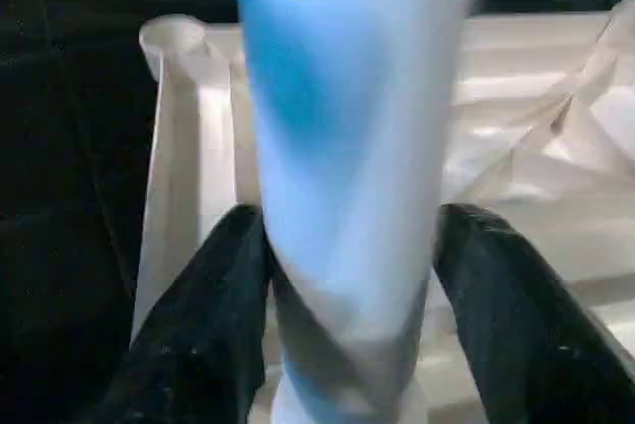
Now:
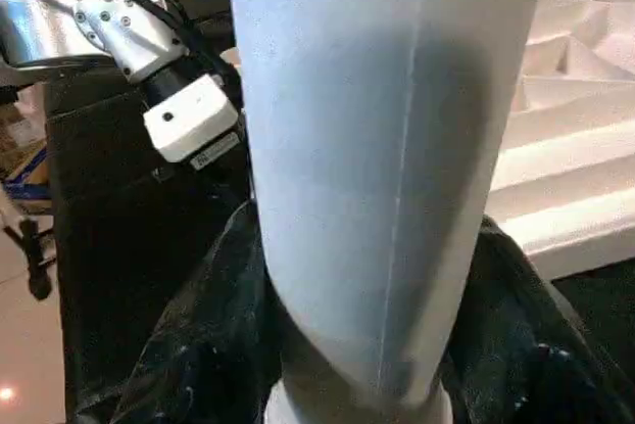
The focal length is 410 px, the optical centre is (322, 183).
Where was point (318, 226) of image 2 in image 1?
moved
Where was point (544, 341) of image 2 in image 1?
on the gripper
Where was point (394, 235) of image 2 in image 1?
moved
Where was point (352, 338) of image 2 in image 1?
moved
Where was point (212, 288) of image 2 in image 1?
on the gripper
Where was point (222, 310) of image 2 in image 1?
on the gripper
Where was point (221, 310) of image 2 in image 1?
on the gripper
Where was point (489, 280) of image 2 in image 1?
on the gripper
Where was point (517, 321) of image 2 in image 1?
on the gripper
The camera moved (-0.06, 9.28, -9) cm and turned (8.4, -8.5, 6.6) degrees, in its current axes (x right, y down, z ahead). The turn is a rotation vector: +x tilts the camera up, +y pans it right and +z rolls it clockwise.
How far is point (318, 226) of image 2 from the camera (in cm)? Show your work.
Match in image 1: it moved, so can't triangulate
Depth ≈ 5.8 cm
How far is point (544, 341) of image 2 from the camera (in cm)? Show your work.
Match in image 1: it moves with the camera, so can't triangulate
Depth ≈ 5.6 cm
